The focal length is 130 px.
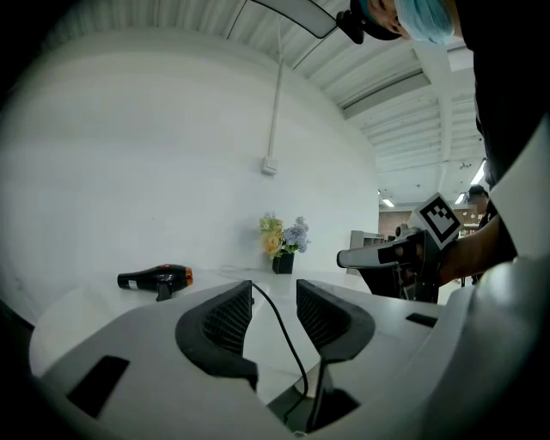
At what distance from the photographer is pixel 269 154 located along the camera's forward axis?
0.761m

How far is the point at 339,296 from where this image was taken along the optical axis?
7.4cm

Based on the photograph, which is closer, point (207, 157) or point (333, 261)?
point (207, 157)

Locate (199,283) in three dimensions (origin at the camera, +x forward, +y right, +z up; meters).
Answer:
(0.439, -0.299, -0.252)

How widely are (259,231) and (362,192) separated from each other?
4.721 ft

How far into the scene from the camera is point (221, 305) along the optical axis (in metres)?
0.069

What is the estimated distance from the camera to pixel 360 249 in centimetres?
16.4

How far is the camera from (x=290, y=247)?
616 millimetres

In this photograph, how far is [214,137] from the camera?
593 mm

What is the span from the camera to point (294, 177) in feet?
2.838

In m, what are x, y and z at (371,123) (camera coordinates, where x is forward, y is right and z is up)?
(1.503, 1.518, 1.525)

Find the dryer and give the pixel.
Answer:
(155,278)

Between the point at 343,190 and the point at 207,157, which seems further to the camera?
the point at 343,190

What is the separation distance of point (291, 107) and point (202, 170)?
89.0 centimetres

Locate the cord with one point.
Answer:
(286, 336)

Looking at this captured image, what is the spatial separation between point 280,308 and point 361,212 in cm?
150.7

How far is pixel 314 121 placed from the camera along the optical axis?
1007 millimetres

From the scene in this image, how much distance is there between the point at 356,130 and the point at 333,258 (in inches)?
74.14

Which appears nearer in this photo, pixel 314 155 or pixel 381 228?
pixel 314 155
